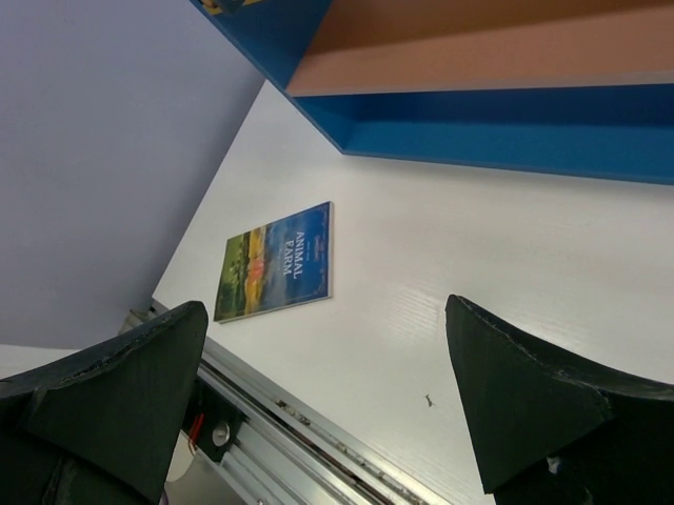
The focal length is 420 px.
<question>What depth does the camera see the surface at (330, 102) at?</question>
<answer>563 mm</answer>
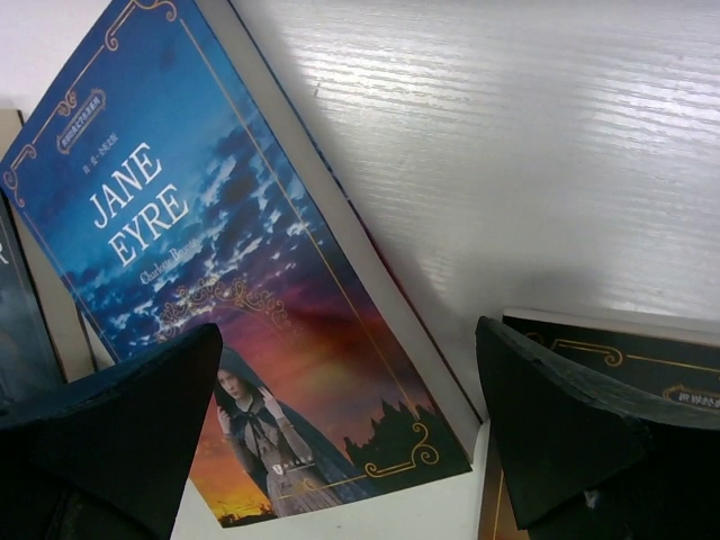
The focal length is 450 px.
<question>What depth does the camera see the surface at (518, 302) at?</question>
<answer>159 mm</answer>
